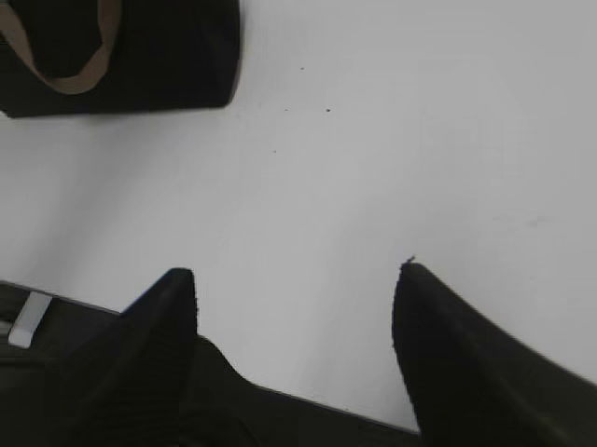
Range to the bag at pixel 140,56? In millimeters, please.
~419 mm.
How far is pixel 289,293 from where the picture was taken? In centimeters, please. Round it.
~38 cm.
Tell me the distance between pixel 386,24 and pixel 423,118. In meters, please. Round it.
~0.14 m.
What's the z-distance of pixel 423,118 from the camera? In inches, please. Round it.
~18 in.
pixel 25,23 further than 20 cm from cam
Yep.
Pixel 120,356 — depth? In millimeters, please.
~78 mm.
